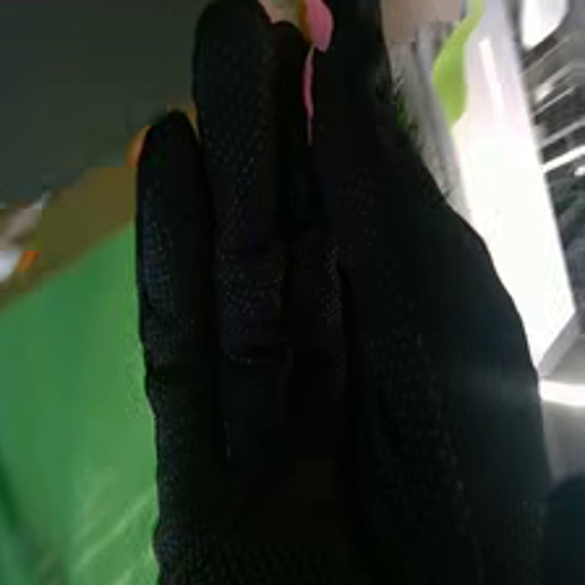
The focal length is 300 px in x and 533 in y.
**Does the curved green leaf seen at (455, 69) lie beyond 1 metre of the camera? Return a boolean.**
True

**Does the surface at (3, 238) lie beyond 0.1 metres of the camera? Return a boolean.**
True

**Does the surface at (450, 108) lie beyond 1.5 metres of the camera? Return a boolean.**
True

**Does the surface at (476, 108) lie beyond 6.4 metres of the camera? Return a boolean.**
False

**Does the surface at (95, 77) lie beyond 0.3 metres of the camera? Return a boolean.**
False

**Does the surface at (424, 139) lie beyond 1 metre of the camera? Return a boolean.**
True

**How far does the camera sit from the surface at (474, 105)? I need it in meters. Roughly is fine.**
Around 2.9 metres

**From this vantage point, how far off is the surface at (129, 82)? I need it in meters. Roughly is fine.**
Around 0.2 metres

